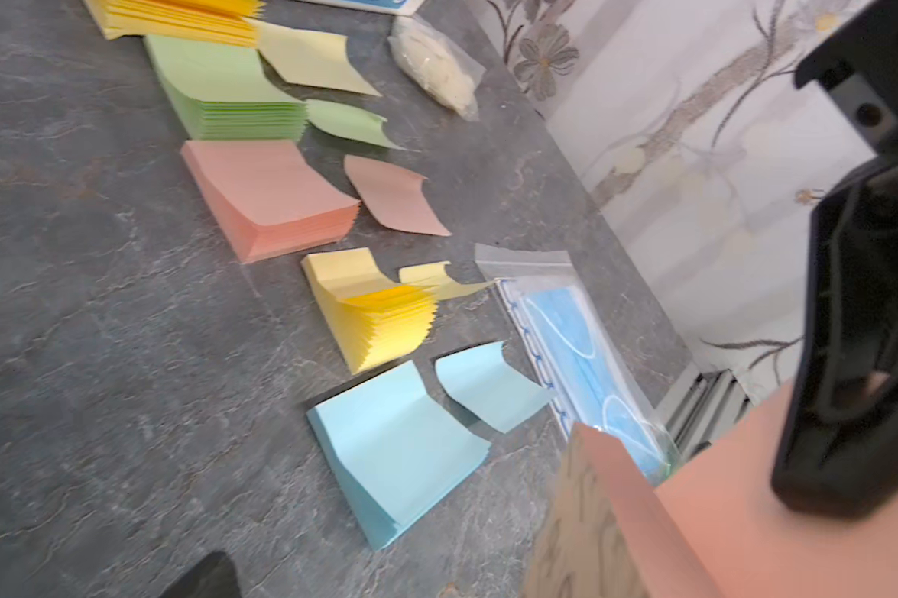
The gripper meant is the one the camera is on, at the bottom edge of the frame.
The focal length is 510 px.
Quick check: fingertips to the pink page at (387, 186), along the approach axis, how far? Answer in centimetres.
approximately 34.7 cm
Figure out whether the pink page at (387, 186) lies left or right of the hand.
left
